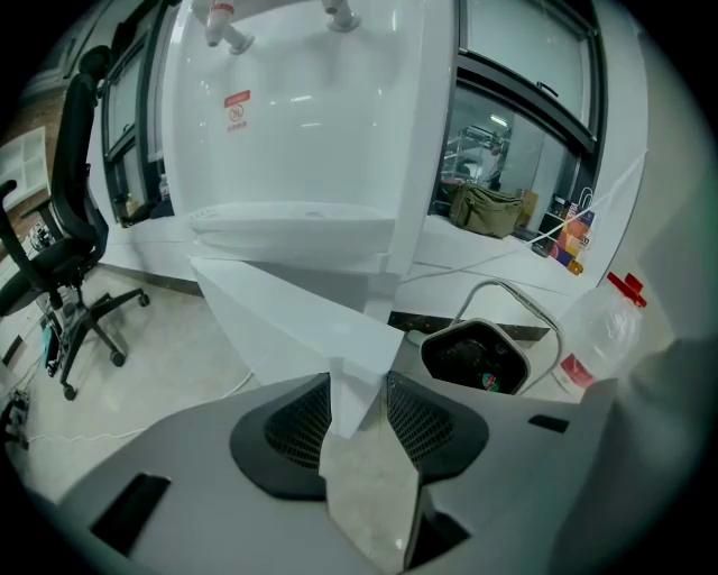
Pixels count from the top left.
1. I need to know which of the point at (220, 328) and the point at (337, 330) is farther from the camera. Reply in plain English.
The point at (220, 328) is more distant.
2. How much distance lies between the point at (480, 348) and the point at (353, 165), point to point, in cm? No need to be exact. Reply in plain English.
Around 51 cm.
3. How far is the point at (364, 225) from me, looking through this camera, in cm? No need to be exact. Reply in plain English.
Depth: 13 cm.
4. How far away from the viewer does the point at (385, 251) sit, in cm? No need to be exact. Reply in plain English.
It's 16 cm away.
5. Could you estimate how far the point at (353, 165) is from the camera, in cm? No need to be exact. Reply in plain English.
The camera is 14 cm from the point at (353, 165).
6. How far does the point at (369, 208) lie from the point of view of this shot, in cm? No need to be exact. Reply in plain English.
Its depth is about 15 cm.
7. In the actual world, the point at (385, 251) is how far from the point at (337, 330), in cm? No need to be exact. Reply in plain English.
I'd say 9 cm.
